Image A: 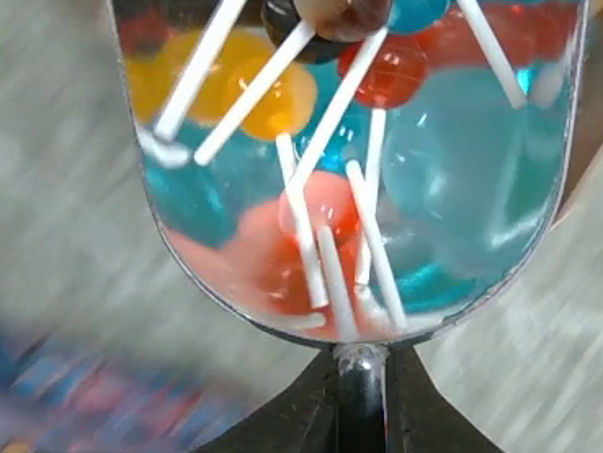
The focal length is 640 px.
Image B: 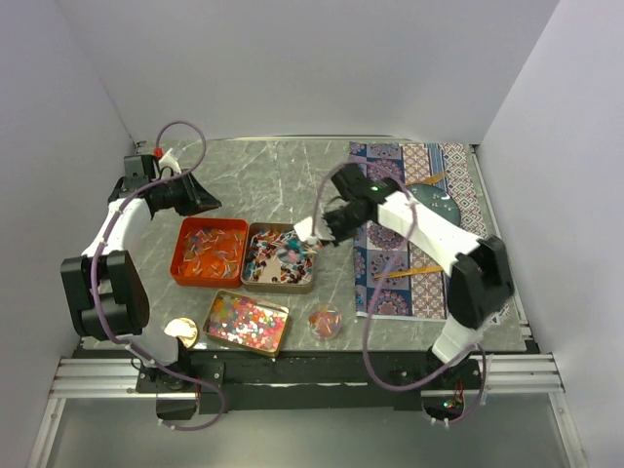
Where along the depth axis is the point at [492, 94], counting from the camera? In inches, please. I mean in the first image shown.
around 3.8 inches
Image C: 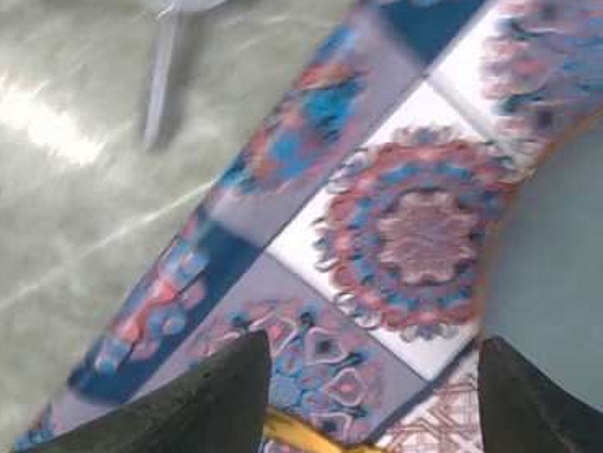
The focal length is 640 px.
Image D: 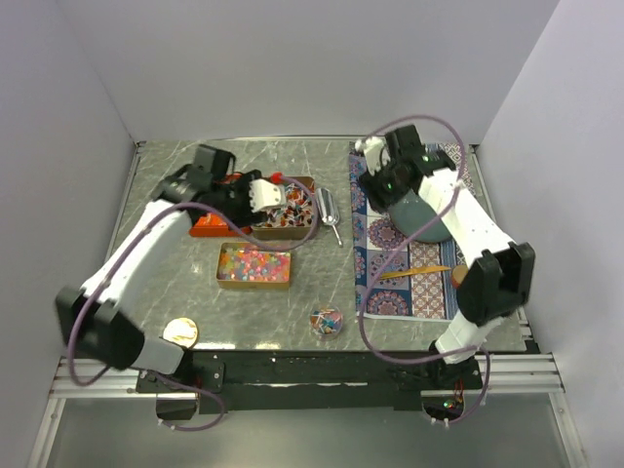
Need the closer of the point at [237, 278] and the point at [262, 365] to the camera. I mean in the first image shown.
the point at [237, 278]
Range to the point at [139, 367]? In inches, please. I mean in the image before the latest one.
around 13.3 inches
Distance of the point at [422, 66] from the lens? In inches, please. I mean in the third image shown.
around 11.9 inches
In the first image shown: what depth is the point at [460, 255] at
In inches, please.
around 3.9 inches
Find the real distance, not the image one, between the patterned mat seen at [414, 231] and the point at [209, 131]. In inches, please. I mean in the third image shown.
around 4.4 inches
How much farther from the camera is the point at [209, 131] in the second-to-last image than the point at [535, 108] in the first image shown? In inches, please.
8.8 inches
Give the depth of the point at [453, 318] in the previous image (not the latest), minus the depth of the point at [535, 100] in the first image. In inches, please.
9.5 inches
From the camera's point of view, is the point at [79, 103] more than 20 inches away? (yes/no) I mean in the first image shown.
no
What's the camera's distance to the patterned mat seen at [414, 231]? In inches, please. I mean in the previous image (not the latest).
around 12.8 inches
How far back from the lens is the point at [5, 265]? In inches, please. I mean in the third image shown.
around 13.4 inches
